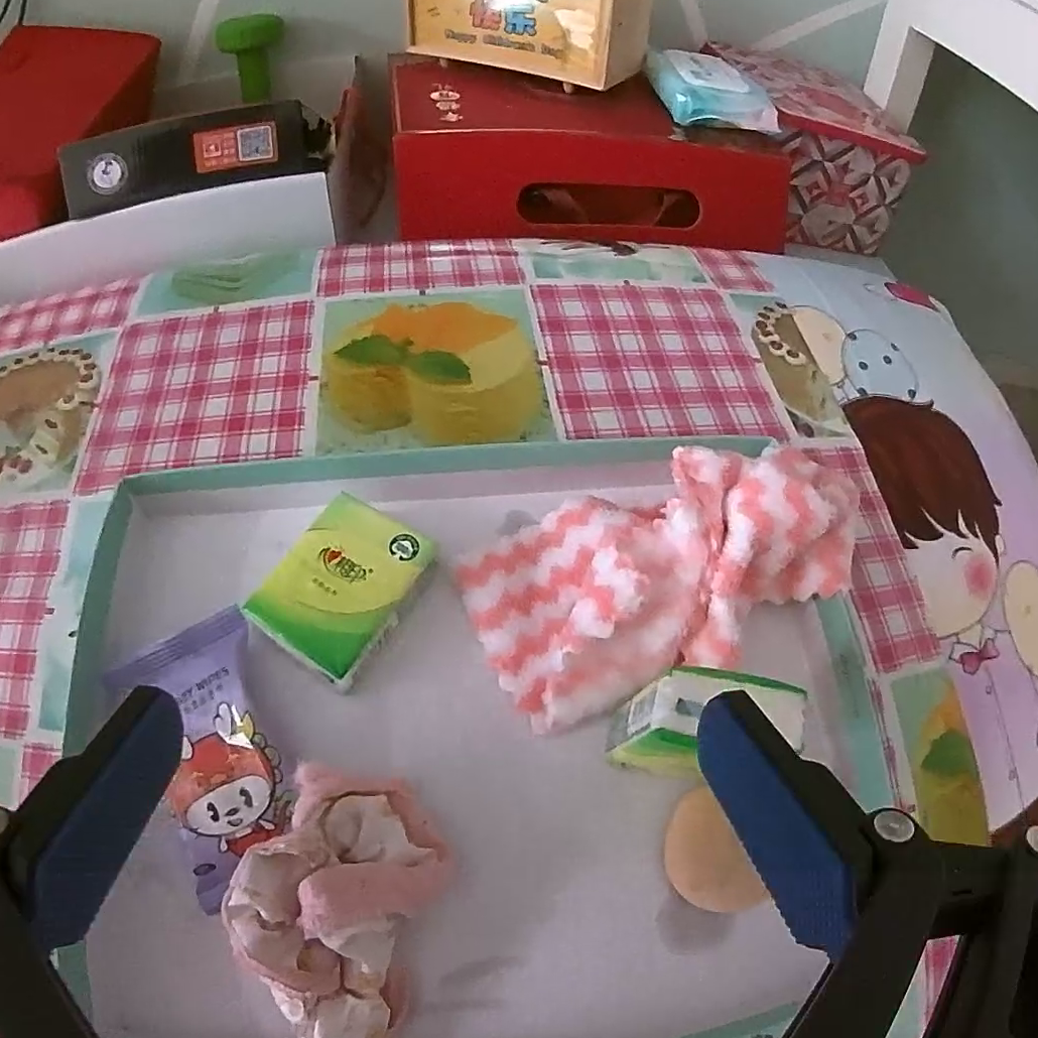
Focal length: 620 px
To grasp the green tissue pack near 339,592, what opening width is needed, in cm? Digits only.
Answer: 6.3
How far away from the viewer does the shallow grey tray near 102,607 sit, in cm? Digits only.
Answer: 22.0
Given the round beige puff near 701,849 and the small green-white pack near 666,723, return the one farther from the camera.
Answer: round beige puff
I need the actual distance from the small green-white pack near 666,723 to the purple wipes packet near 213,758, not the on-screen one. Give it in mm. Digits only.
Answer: 146
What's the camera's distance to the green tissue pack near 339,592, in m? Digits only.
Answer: 0.217
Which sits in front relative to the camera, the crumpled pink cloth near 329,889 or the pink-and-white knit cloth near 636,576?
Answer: crumpled pink cloth
